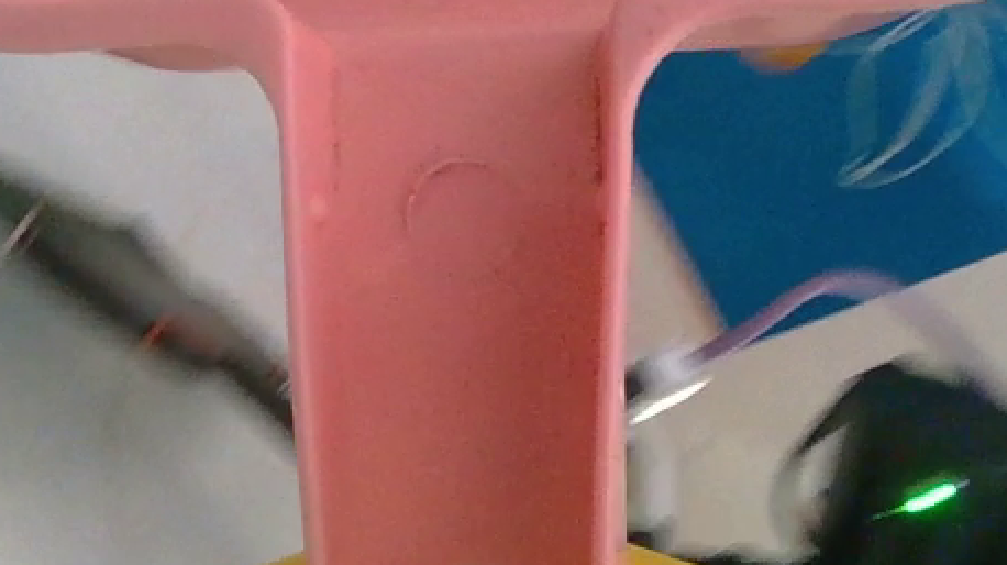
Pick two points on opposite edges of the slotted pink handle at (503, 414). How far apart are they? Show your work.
Physical size ≈ 2.6 cm
Edge pixels: (300, 414), (618, 414)
Size in the image = 618 - 300 = 318 px
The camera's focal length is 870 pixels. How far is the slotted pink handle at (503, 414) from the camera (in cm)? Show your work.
Distance from the camera = focal length · physical size / size in the image = 870 · 2.6 / 318 = 7.1 cm
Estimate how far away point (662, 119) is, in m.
0.59
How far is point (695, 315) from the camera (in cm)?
62.5
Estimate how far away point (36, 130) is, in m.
0.40
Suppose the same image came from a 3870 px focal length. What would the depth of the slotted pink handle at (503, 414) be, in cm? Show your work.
Distance from the camera = focal length · physical size / size in the image = 3870 · 2.6 / 318 = 31.6 cm
